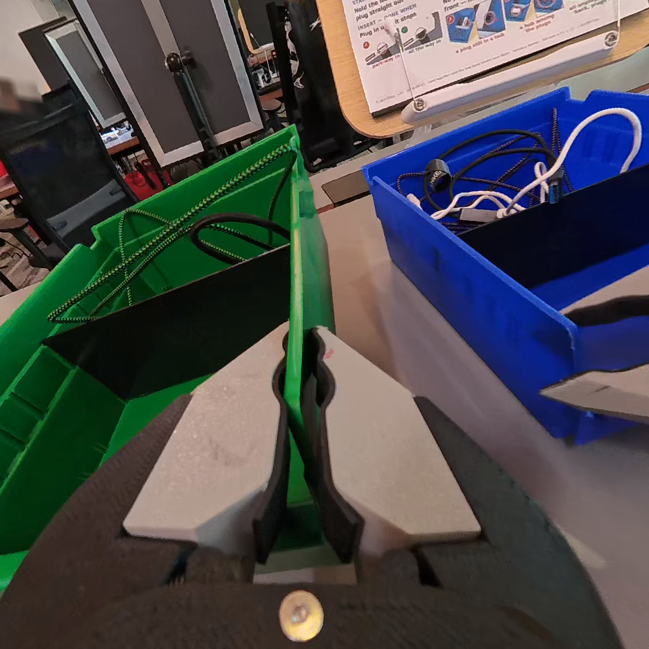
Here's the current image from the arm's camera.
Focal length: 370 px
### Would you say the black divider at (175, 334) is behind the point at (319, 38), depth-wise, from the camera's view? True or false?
false

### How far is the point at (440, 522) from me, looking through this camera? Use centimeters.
about 6.4 cm

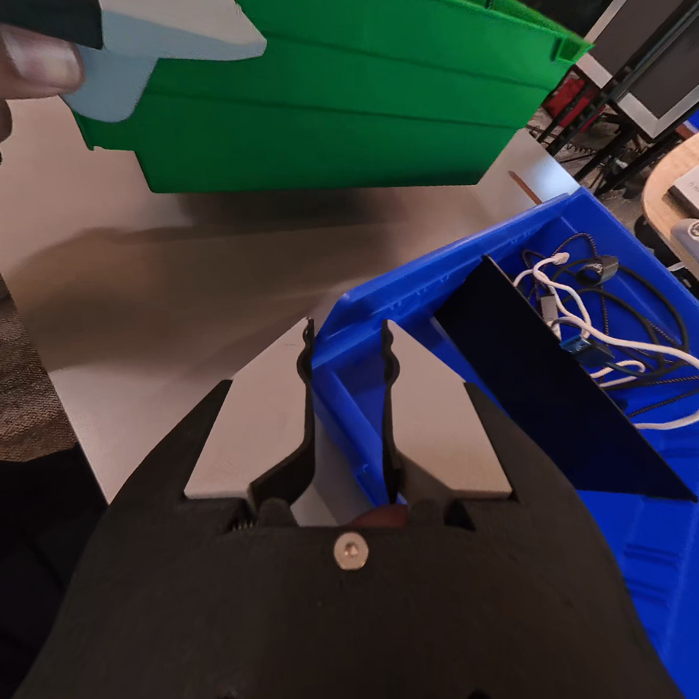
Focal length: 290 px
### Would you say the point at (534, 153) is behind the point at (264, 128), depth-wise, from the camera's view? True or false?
true

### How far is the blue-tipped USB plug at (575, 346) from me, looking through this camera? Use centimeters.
about 18.4 cm

